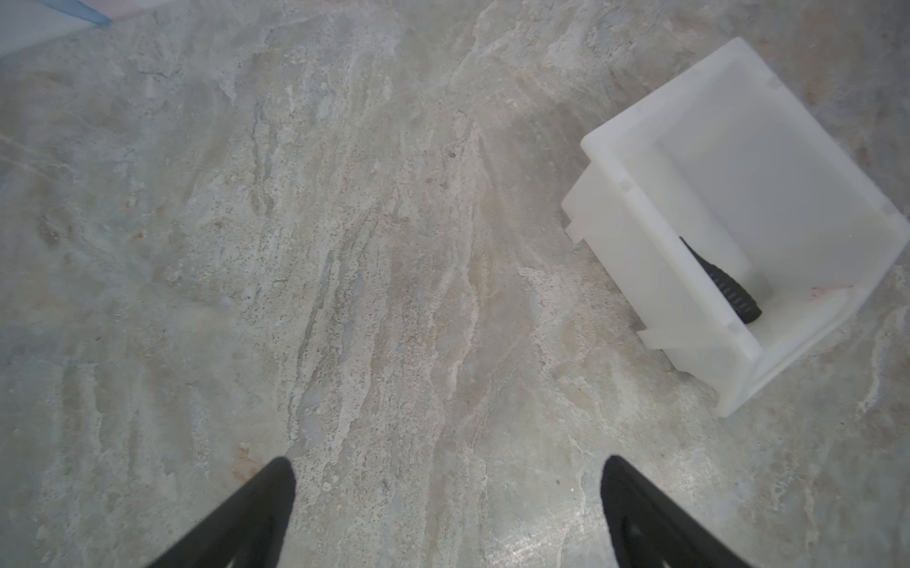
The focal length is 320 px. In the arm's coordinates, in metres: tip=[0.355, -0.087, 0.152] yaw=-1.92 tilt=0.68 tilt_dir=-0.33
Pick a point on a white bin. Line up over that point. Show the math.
White bin: at (718, 166)
Going straight down, the gripper lands at: (454, 402)
Error right in the image ~ 0.191 m
Error up in the image ~ 0.154 m
Image right, in the arm's axes = (cos(yaw), sin(yaw)) = (cos(-1.92), sin(-1.92)) = (-0.342, -0.940)
Image up, in the arm's axes = (-sin(yaw), cos(yaw)) = (0.940, -0.342)
Move = error right * image right + error up * image up = 0.191 * (-0.342, -0.940) + 0.154 * (0.940, -0.342) = (0.079, -0.232) m
Goal = tip + move = (0.355, -0.087) + (0.079, -0.232) = (0.434, -0.319) m
Distance to move = sqrt(0.079**2 + (-0.232)**2) = 0.245 m
Lined up before moving (within 0.02 m)? 0.245 >= 0.02, so no
